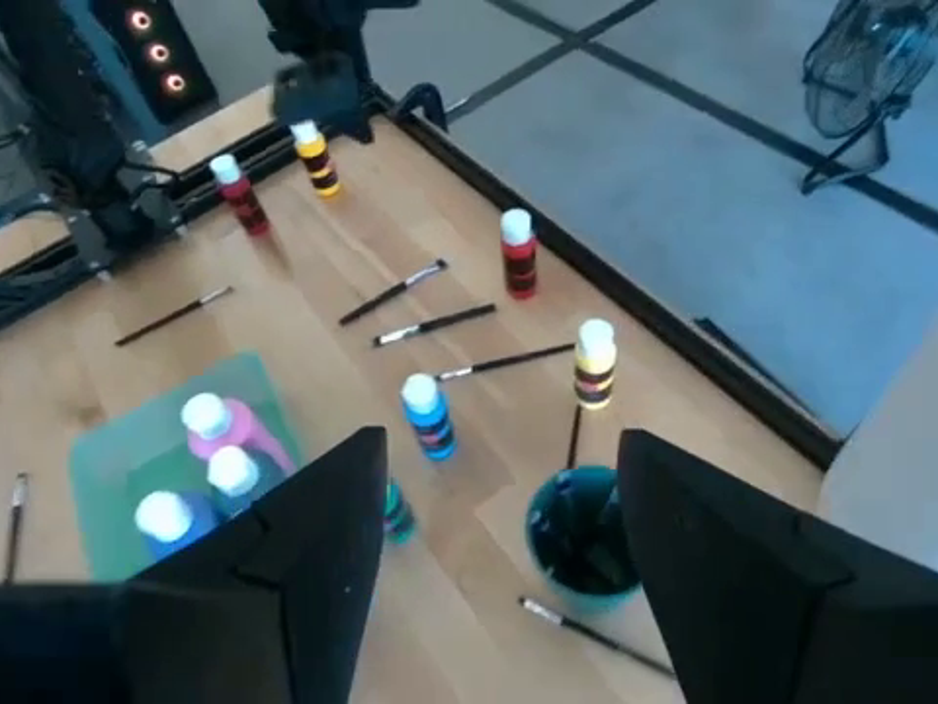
Query: Turn the image upside down: which of the blue bottle at column 425, row 403 or the teal cup would now appear lower?
Result: The blue bottle
Query: If the gripper shifted slightly left, as seen from its camera, would its distance to the teal cup become larger or smaller?
Result: Larger
Query: To shift a zoomed-in viewing window from the blue bottle at column 425, row 403 over to the teal cup, would the window move left or right?
Result: Right
